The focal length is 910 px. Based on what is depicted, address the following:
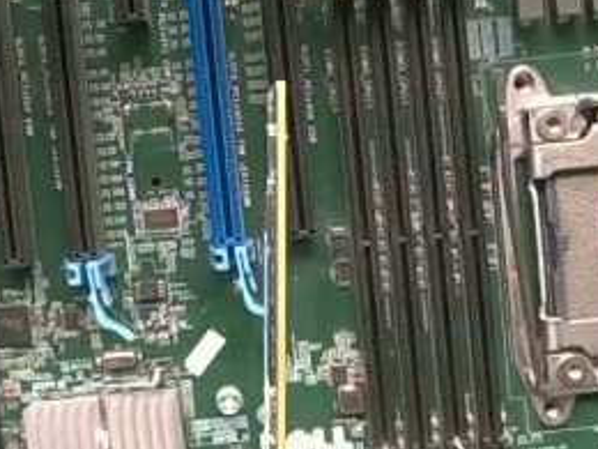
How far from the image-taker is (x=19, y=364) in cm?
26.1

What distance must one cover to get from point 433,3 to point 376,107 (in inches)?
1.31

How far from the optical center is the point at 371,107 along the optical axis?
259 millimetres

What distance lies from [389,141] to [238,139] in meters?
0.043

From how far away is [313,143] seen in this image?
0.854ft

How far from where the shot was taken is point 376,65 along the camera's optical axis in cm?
25.8

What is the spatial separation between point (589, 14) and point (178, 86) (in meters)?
0.118

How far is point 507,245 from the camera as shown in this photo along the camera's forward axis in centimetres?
26.3

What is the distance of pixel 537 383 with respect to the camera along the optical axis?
0.872 ft

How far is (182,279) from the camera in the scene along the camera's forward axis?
262 mm

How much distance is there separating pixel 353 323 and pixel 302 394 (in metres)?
0.025

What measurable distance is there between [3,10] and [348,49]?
98mm

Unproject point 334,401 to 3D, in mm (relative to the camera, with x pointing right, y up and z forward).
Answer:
(10, -51, 266)

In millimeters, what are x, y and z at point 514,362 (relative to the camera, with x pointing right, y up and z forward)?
(61, -40, 267)

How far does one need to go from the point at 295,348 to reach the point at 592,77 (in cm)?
11.5

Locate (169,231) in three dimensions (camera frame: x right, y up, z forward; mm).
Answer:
(-38, -2, 260)

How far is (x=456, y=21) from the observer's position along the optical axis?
0.846 ft

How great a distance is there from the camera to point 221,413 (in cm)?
26.5
